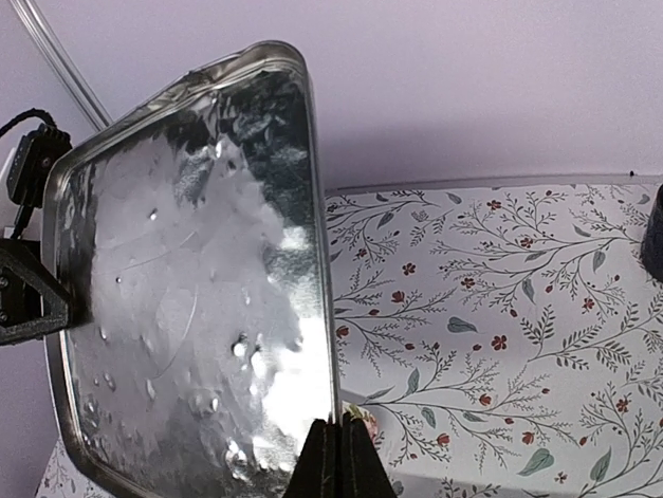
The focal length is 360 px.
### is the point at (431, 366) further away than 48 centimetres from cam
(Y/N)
N

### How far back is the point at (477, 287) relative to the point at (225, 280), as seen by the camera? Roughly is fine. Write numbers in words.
Twenty-six centimetres

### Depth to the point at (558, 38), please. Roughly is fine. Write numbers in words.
Thirty centimetres

